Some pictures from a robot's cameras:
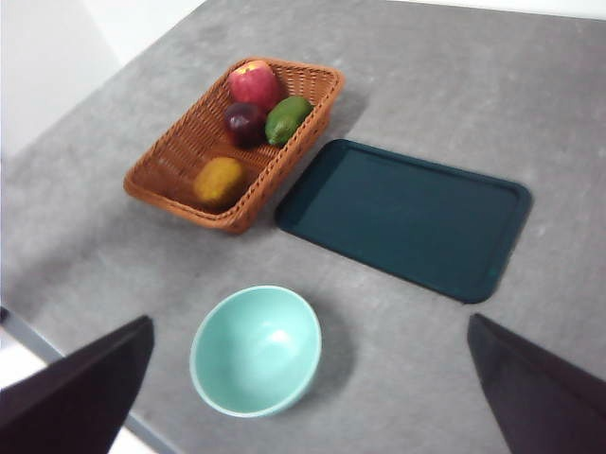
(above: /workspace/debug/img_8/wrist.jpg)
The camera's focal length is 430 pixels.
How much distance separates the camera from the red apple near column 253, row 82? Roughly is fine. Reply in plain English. It's about 0.59 m away.
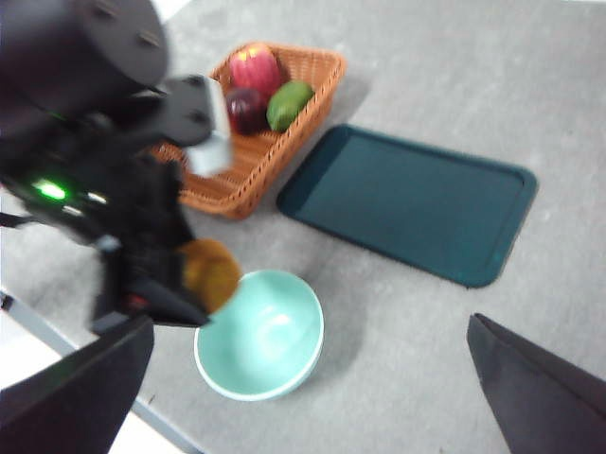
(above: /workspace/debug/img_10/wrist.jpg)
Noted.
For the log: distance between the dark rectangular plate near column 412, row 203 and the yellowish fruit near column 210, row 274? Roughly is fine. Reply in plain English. About 0.27 m.
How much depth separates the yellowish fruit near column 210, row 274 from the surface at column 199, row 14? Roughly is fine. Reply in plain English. About 0.56 m.
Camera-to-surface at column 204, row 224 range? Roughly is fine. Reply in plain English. It's 0.54 m away.
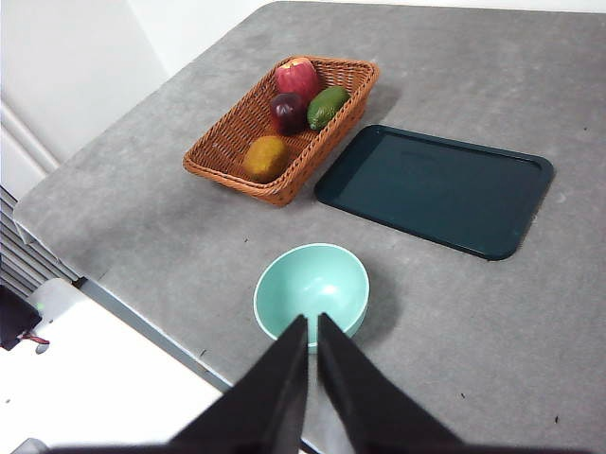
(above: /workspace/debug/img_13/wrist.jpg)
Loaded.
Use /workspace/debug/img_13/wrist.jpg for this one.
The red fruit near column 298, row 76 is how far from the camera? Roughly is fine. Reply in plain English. Close to 0.66 m.
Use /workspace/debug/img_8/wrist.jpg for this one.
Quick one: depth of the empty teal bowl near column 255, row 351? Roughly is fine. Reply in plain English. I'd say 0.43 m.
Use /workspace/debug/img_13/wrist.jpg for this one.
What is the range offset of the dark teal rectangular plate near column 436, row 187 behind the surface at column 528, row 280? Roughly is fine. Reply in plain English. Just about 0.10 m.
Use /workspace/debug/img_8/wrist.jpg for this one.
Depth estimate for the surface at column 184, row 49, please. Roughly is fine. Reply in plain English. Roughly 0.84 m from the viewpoint.
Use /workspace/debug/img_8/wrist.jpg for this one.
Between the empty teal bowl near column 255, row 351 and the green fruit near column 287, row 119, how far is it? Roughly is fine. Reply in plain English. 0.30 m
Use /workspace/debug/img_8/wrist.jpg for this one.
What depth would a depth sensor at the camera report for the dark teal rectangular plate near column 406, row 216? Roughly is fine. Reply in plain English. About 0.49 m from the camera.
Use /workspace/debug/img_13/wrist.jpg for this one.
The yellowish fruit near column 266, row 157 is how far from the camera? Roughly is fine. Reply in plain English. Depth: 0.57 m.
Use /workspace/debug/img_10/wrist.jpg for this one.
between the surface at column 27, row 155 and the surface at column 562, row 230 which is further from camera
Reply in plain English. The surface at column 562, row 230, by depth.
